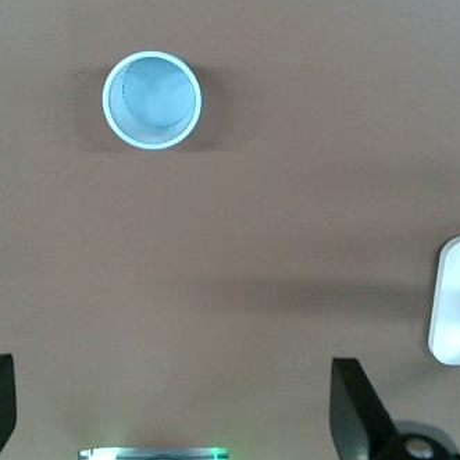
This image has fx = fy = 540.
Q1. How far apart are the fingertips and the pale blue cup? Report lengths in centimeters. Tell me briefly.
A1. Roughly 44.6 cm.

